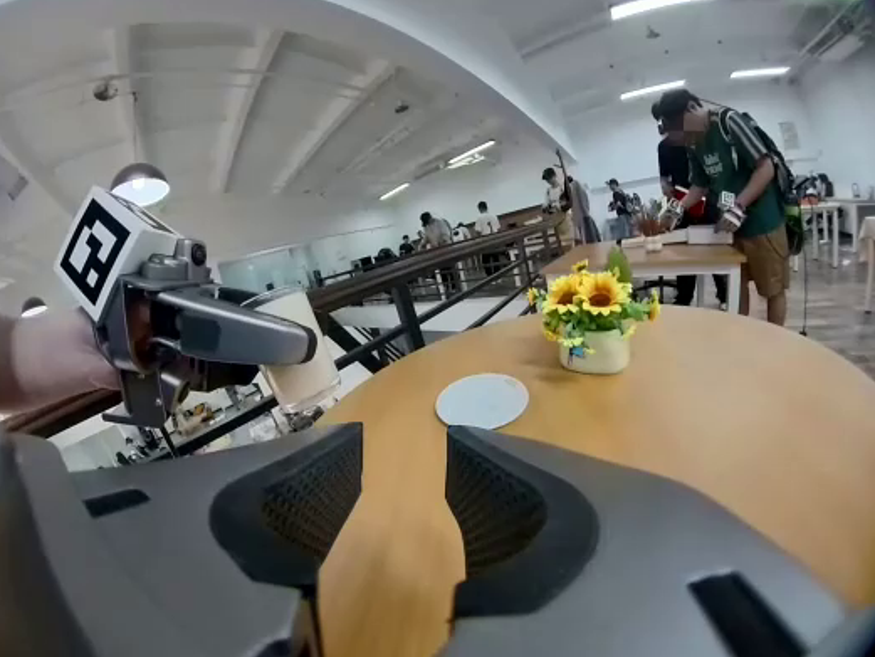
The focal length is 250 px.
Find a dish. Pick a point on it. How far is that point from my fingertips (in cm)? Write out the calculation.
Where the fingertips would meet: pixel (390, 427), depth: about 10.7 cm
Dish: pixel (484, 402), depth: about 39.3 cm
Ahead = object depth - fingertip depth = 39.3 - 10.7 = 28.6 cm
Right of the fingertips: about 13.6 cm
Down from the fingertips: about 10.3 cm
Total distance = sqrt(ahead^2 + right^2 + down^2) = sqrt(28.6^2 + 13.6^2 + 10.3^2) = 33.3 cm
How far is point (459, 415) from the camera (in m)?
0.377
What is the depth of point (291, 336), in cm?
13.9
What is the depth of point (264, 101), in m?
2.754
